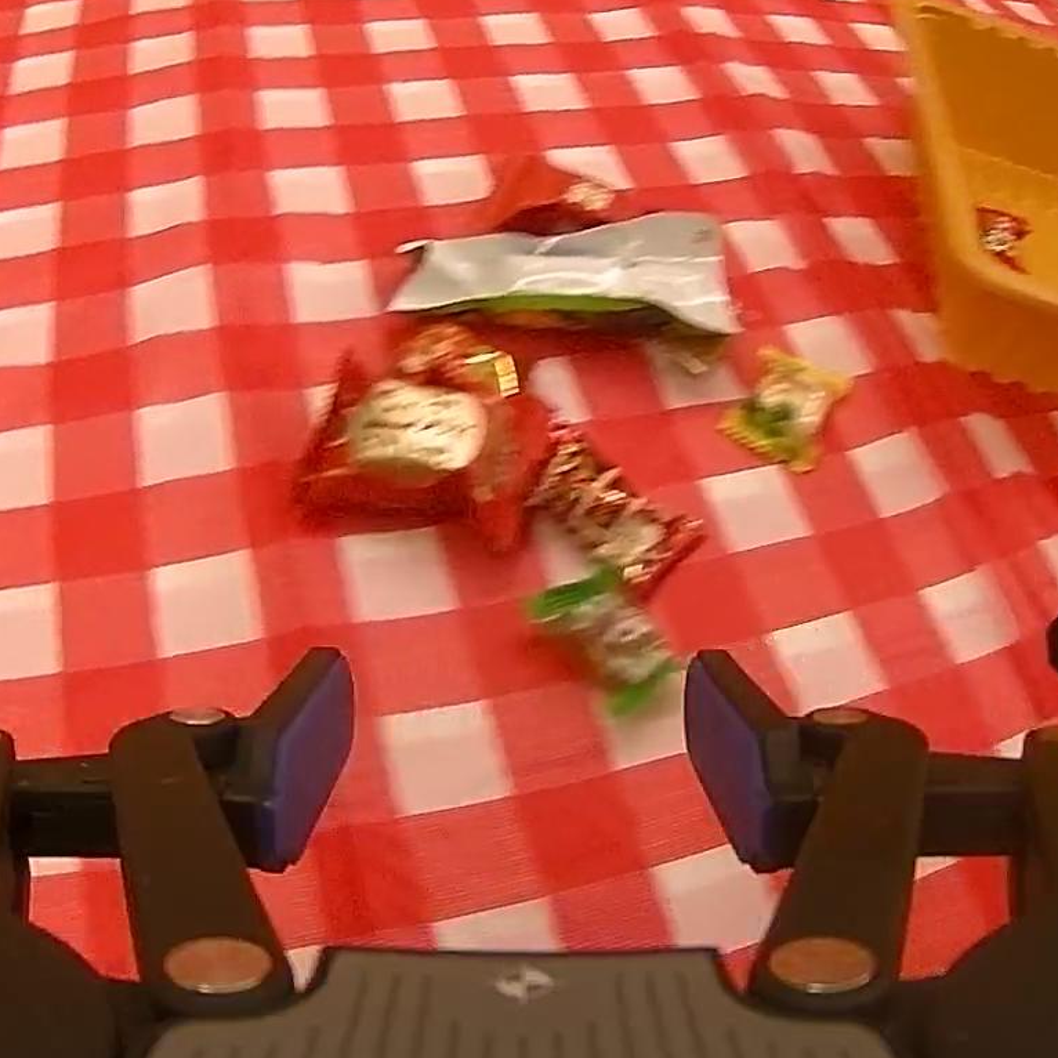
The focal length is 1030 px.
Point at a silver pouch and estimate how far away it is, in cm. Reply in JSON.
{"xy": [571, 272], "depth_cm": 33.3}
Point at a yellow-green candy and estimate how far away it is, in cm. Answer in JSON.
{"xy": [779, 408], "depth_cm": 32.6}
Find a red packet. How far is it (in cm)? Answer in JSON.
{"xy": [409, 441], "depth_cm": 27.9}
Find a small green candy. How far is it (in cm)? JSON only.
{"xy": [600, 636], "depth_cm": 26.6}
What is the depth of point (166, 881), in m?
0.069
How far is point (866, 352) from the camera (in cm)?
36.0
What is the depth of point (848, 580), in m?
0.301
